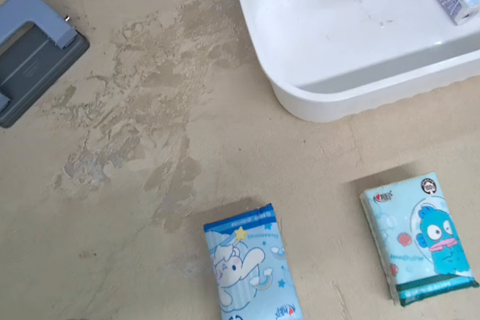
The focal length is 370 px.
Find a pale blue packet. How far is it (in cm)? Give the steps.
Location: (260, 307)
Edges: (216, 283), (287, 263)
Span in the image = √((287 − 216)² + (283 − 263)²) = 74 px
True span ≈ 4.7 cm
Depth = focal length × true span / span in the image = 370 × 4.7 / 74 = 23.5 cm
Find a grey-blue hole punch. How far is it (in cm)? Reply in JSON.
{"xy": [18, 51], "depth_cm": 32.9}
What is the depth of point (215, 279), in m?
0.264
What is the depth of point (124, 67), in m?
0.336
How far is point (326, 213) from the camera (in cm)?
27.6
